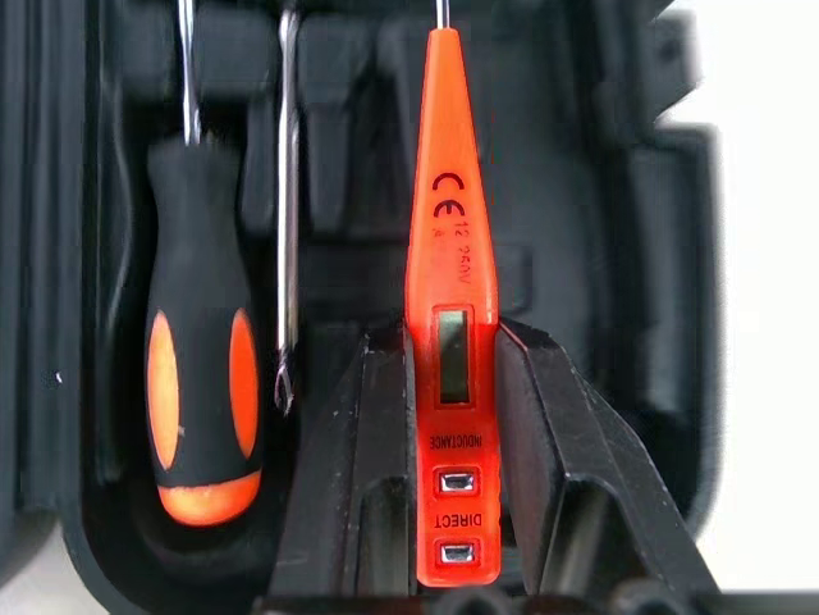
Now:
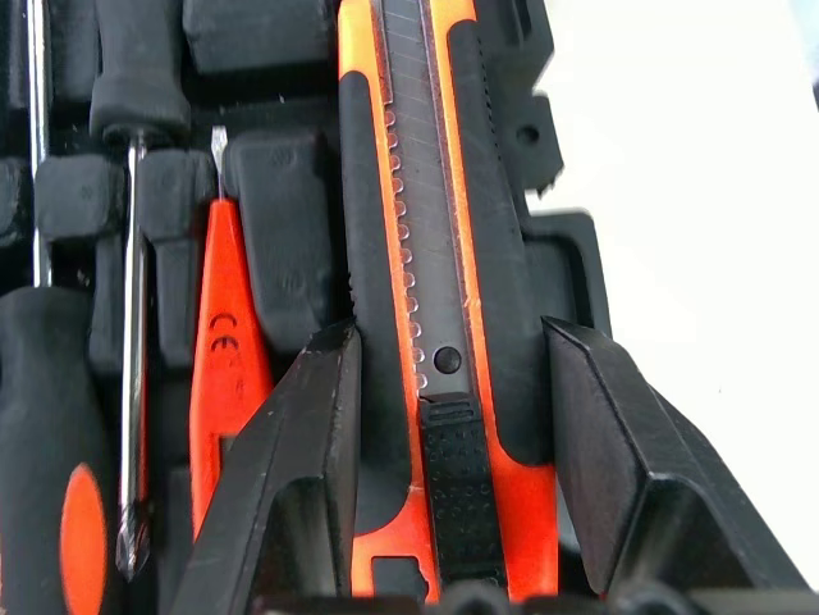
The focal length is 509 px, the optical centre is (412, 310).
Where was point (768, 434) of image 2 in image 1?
[791, 344]
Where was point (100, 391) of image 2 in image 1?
[244, 245]
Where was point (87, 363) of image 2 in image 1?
[238, 216]
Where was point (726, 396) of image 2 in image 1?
[764, 310]
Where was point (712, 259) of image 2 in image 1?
[767, 194]
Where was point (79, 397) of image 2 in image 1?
[236, 249]
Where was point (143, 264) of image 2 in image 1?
[298, 129]
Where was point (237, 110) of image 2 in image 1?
out of view
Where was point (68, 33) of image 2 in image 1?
out of view
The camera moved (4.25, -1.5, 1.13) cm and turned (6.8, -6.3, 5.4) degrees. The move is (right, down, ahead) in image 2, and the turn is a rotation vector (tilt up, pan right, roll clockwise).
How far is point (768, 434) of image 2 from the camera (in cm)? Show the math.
Same point in image 1: (791, 344)
Lens distortion: small
Without the rotation = (791, 344) rotated by (-6.8, 6.3, -5.4) degrees = (896, 369)
Shift in x = 896 - 768 = 128 px
Pixels from centre = 896 - 412 = 484 px
Depth = (focal length × move right - pixels from centre × move ahead) / shift = (509 × 4.25 - 484 × 1.13) / 128 = (2163.25 - 546.92) / 128 = 1616.33 / 128 = 12.6 cm
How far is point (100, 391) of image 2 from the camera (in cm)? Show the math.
Same point in image 1: (244, 245)
Lens distortion: small
Without the rotation = (244, 245) rotated by (-6.8, 6.3, -5.4) degrees = (303, 320)
Shift in x = 303 - 100 = 203 px
Pixels from centre = 303 - 412 = -109 px
Depth = (focal length × move right - pixels from centre × move ahead) / shift = (509 × 4.25 - (-109) × 1.13) / 203 = (2163.25 - (-123.17)) / 203 = 2286.42 / 203 = 11.3 cm
